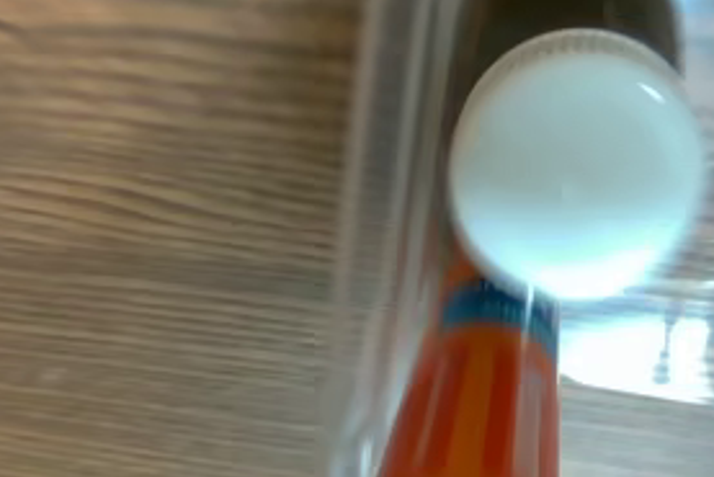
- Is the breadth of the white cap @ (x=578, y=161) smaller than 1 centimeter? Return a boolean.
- false
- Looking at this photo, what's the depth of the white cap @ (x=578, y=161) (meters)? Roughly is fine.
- The camera is separated from the white cap @ (x=578, y=161) by 0.09 meters.
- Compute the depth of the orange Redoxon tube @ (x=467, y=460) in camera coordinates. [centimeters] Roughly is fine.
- In camera coordinates, the orange Redoxon tube @ (x=467, y=460) has a depth of 11 centimeters.
